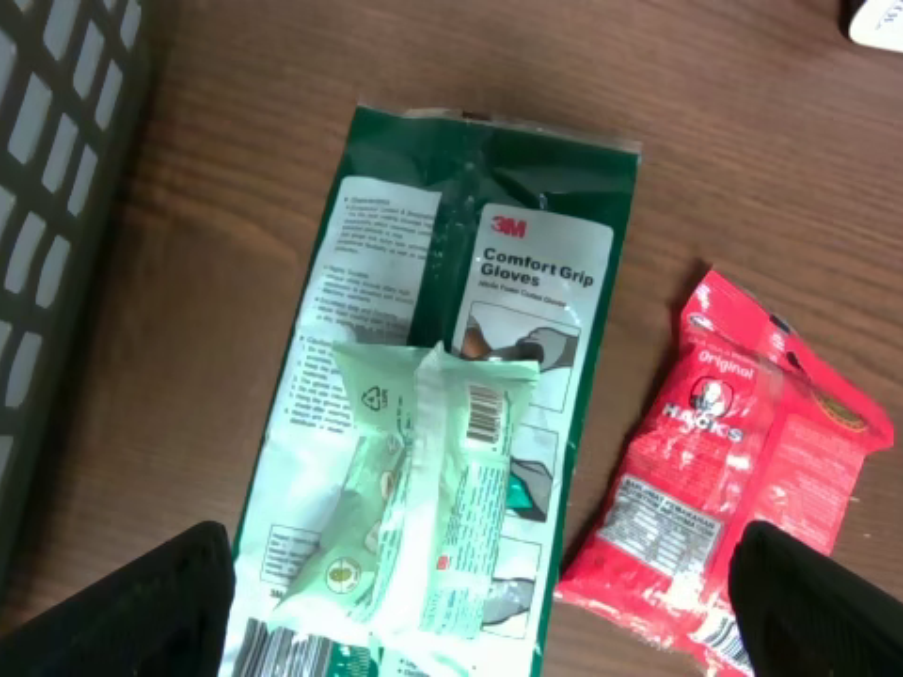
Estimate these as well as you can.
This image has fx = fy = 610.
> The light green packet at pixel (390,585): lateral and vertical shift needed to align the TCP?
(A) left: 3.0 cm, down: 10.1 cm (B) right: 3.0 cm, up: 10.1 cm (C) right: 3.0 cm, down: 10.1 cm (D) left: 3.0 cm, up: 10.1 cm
(A) left: 3.0 cm, down: 10.1 cm
